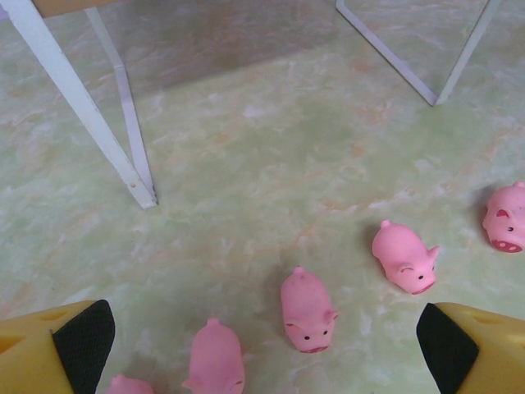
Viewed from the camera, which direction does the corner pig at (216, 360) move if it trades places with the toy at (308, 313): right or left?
Right.

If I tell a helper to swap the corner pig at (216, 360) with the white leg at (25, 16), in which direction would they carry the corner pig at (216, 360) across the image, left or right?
Left.

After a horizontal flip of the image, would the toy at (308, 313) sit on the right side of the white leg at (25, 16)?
No.

